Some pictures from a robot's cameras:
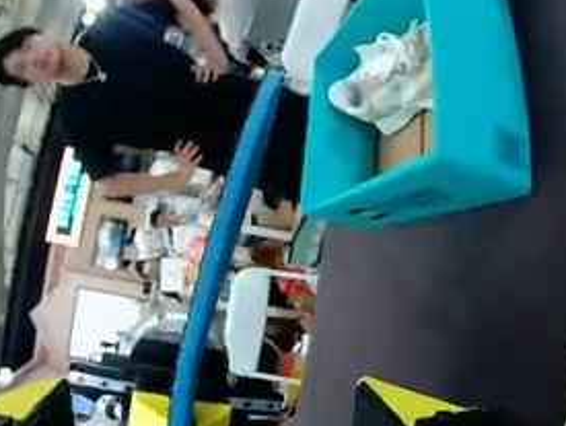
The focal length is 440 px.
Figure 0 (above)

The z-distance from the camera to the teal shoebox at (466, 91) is 0.396 metres.
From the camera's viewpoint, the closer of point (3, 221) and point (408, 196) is point (408, 196).
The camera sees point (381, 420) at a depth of 0.099 metres.
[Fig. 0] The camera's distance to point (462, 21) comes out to 0.414 metres.
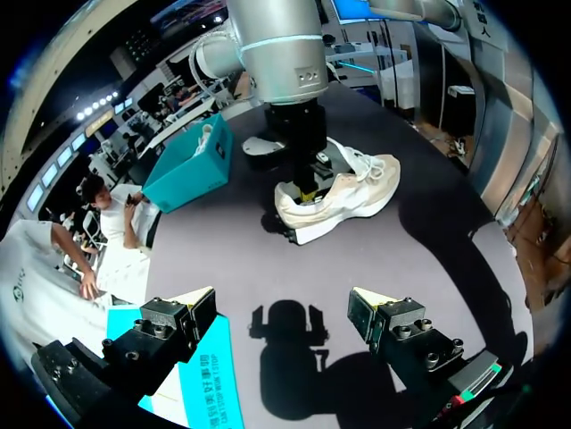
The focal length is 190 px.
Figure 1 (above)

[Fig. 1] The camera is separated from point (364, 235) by 0.339 metres.
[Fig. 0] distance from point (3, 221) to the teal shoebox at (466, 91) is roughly 7.144 metres
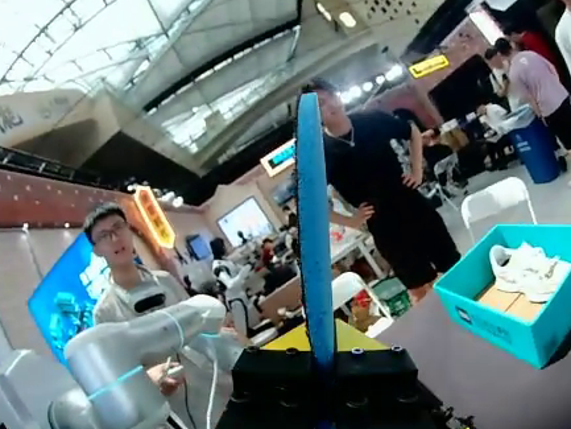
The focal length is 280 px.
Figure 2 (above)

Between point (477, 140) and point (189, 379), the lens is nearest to point (189, 379).
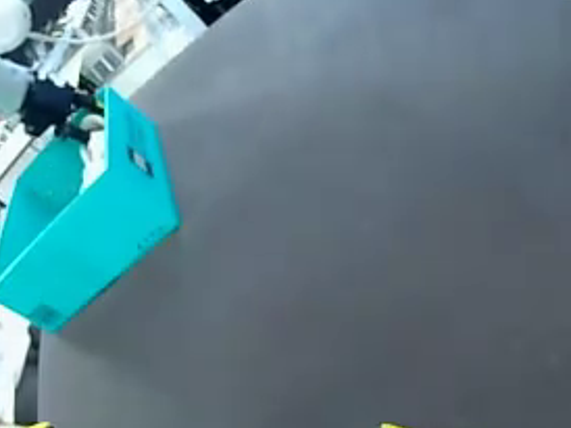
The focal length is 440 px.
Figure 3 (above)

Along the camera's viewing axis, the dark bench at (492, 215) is 0.363 metres out.
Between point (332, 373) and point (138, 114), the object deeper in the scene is point (138, 114).
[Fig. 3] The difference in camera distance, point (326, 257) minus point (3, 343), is -0.780 metres.
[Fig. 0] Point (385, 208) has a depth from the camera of 0.579 metres.
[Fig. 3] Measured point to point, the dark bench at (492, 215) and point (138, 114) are 0.687 metres apart.
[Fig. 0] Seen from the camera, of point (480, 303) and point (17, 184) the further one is point (17, 184).
